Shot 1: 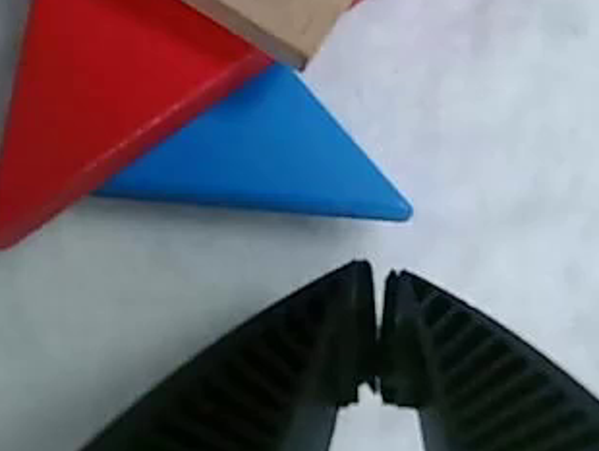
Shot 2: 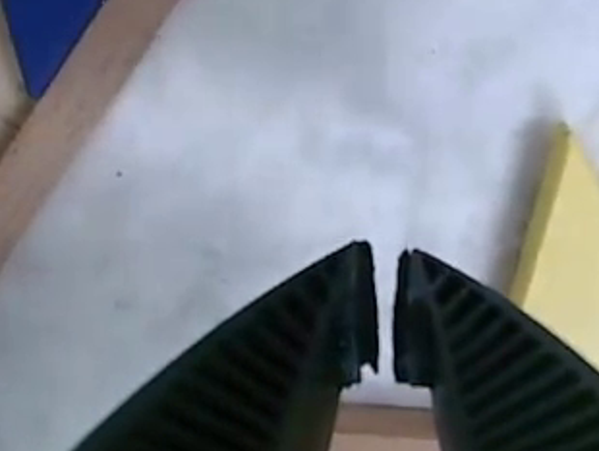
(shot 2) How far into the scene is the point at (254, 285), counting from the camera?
16.1cm
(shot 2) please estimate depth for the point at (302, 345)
10.8cm
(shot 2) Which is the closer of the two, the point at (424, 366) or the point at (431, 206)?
the point at (424, 366)
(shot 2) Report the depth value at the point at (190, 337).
16.6cm
